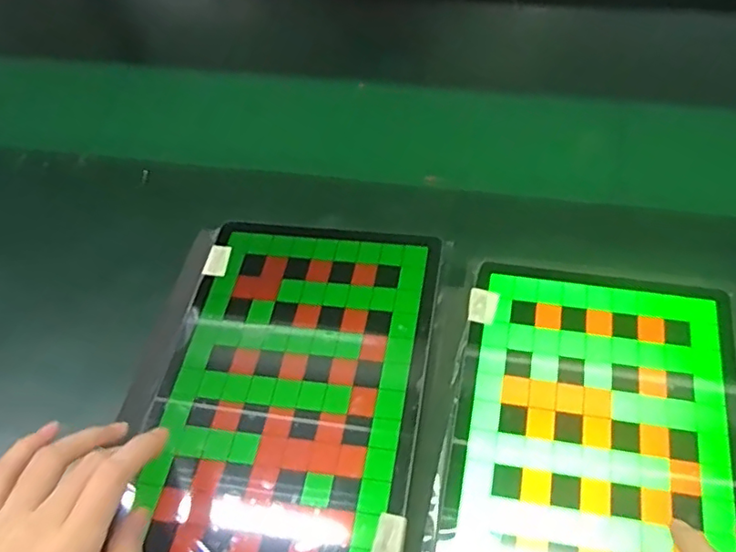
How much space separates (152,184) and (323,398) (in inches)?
10.86

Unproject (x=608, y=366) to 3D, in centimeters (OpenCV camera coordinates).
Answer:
(15.0, 5.6, 34.4)

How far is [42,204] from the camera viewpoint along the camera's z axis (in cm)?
51.9

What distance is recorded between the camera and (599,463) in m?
0.315

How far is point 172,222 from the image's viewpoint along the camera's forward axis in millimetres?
506

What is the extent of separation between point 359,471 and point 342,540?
37 millimetres

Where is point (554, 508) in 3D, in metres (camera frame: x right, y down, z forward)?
(0.103, 0.128, 0.307)

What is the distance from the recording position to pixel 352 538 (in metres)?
0.316

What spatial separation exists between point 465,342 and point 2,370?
34.8 cm

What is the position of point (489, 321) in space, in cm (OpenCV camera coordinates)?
(8.1, 3.0, 37.1)

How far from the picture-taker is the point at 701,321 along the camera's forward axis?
349 mm

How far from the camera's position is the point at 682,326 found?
0.349 m

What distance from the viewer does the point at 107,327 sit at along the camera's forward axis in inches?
18.57

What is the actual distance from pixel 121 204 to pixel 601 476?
433 millimetres

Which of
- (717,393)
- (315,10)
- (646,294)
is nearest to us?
(717,393)

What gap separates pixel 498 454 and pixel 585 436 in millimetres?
52

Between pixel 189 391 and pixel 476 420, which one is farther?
pixel 189 391

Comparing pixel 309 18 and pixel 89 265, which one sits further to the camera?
pixel 309 18

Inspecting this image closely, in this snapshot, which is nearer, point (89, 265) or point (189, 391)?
point (189, 391)

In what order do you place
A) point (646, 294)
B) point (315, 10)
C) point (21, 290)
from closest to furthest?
1. point (646, 294)
2. point (21, 290)
3. point (315, 10)

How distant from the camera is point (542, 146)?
0.519 m

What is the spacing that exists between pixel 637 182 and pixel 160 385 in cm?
42.2

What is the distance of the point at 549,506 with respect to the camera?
0.308m
